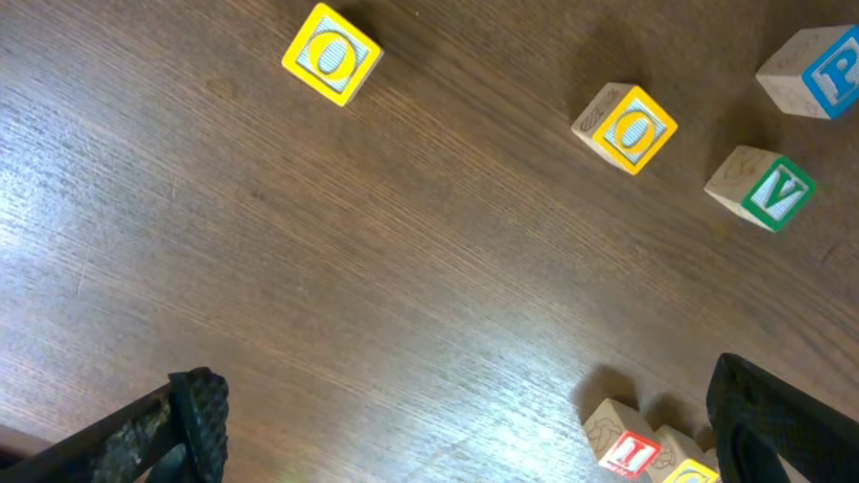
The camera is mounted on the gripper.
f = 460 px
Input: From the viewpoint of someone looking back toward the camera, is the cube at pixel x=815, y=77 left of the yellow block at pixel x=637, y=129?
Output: Yes.
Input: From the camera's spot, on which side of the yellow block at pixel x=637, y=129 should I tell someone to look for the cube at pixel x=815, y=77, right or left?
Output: Right.
